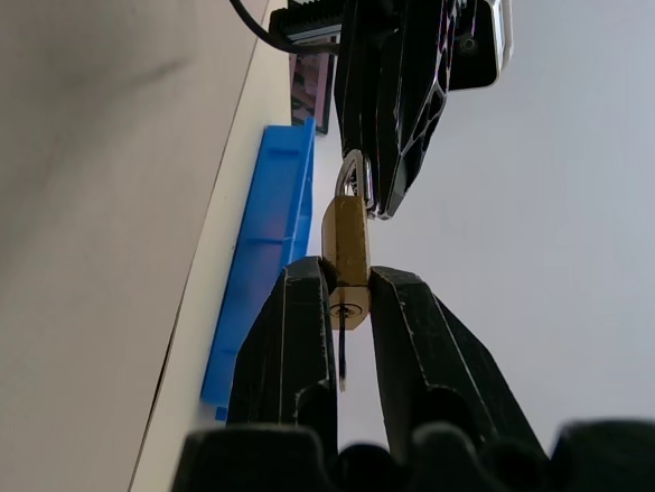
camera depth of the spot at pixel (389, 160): 4.9in
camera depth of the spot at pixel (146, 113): 8.8in
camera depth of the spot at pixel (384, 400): 3.0in
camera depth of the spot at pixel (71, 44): 6.2in
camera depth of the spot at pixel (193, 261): 12.7in
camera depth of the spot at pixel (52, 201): 6.2in
